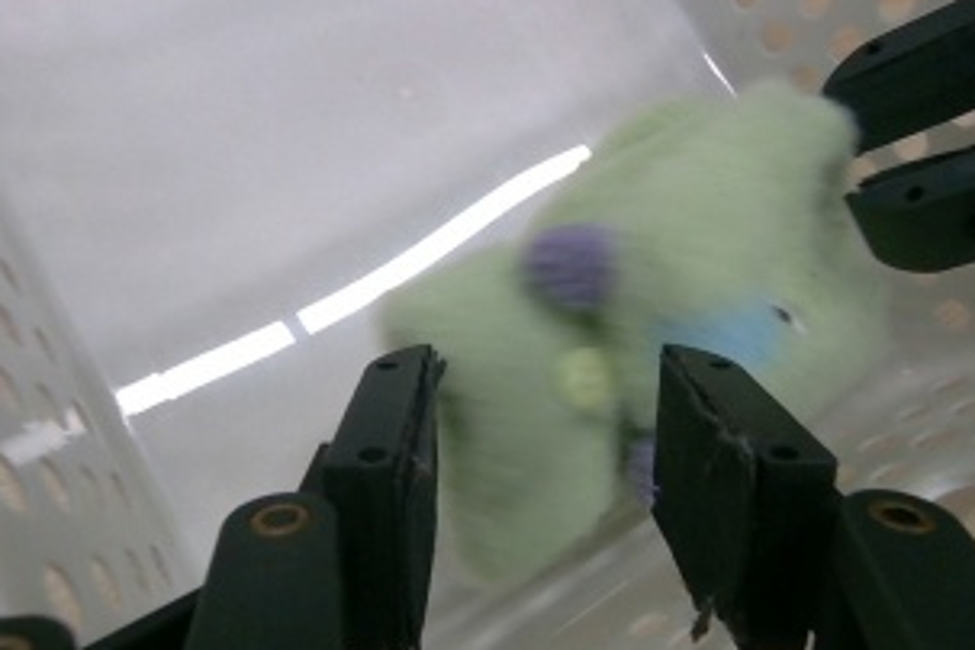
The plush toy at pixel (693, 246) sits 128 mm from the camera.
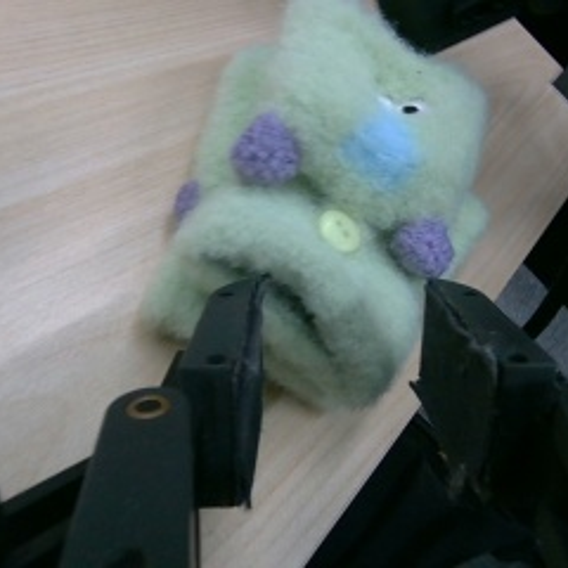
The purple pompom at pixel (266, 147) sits 119 mm from the camera.
